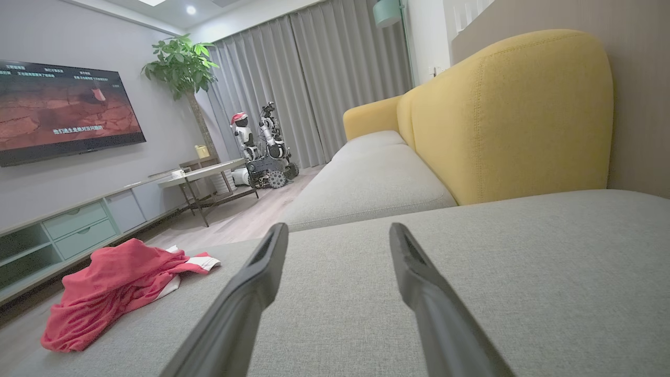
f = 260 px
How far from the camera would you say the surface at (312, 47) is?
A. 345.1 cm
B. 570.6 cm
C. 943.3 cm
A.
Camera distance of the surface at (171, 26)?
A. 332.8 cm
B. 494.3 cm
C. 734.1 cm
A.
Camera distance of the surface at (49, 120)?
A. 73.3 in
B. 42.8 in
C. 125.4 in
A.
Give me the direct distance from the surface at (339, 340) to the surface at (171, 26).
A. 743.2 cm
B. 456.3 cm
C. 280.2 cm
B.
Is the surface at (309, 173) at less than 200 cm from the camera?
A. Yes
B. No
B.
